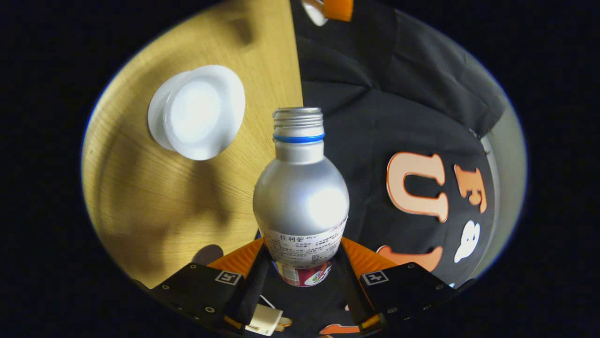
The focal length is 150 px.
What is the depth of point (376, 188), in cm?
43.3
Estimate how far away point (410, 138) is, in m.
0.469
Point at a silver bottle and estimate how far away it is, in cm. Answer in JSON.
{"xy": [301, 197], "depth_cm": 7.2}
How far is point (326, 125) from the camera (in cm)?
54.4
